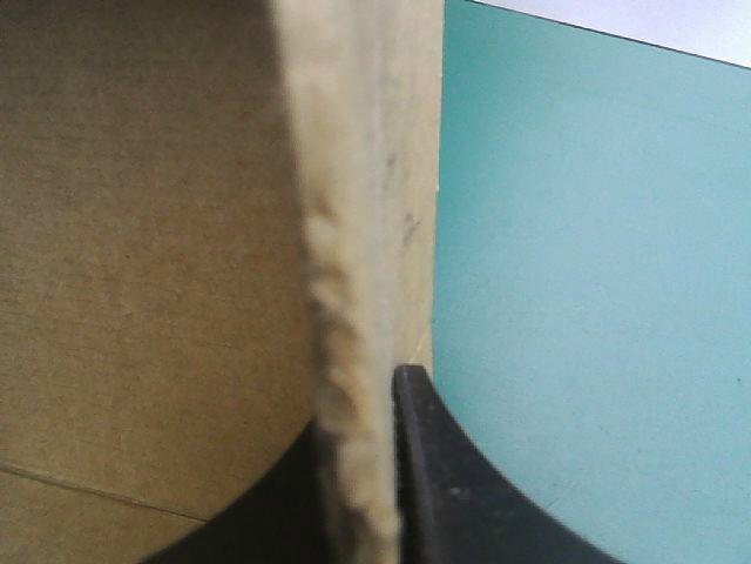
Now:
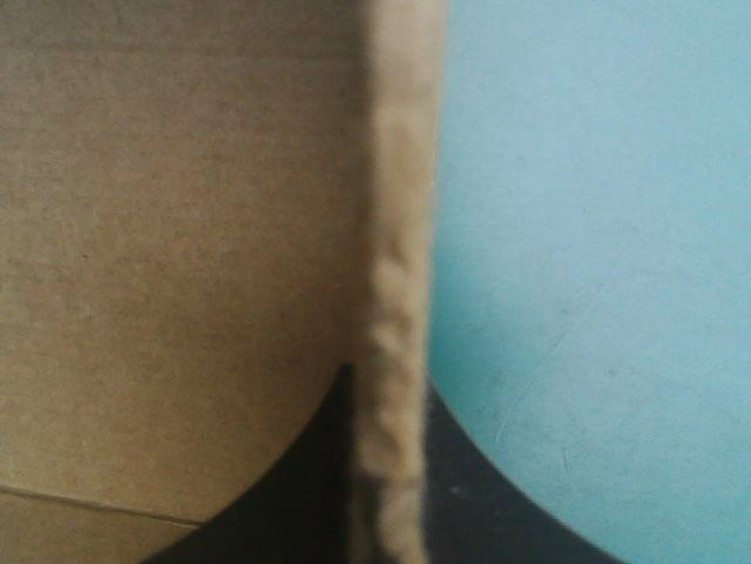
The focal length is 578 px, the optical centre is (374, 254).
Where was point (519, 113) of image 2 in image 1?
[532, 339]
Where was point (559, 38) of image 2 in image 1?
[560, 298]
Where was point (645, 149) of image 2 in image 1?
[613, 376]
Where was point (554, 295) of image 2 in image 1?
[546, 465]
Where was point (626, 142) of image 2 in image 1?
[600, 369]
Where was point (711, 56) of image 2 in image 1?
[658, 324]
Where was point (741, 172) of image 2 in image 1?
[676, 401]
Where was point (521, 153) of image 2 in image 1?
[531, 365]
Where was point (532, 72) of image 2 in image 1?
[542, 315]
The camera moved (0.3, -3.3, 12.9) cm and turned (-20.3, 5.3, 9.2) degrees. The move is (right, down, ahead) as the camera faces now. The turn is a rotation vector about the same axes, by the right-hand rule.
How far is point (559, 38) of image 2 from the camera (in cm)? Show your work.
Same point in image 1: (560, 298)
Lens distortion: small
With the camera's turn undone = (560, 298) rotated by (20.3, -5.3, -9.2) degrees = (497, 64)
Disparity in x = 497 - 559 = -62 px
Pixels from centre = 497 - 374 = 123 px
Depth = (focal length * move right - pixels from centre * move ahead) / disparity = (578 * 0.3 - 123 * 12.9) / (-62) = (173.4 - 1586.7) / (-62) = -1413.3 / (-62) = 22.8 cm
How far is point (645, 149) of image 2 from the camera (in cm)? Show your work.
Same point in image 1: (613, 376)
Lens distortion: small
With the camera's turn undone = (613, 376) rotated by (20.3, -5.3, -9.2) degrees = (552, 135)
Disparity in x = 552 - 645 = -93 px
Pixels from centre = 552 - 374 = 178 px
Depth = (focal length * move right - pixels from centre * move ahead) / disparity = (578 * 0.3 - 178 * 12.9) / (-93) = (173.4 - 2296.2) / (-93) = -2122.8 / (-93) = 22.8 cm
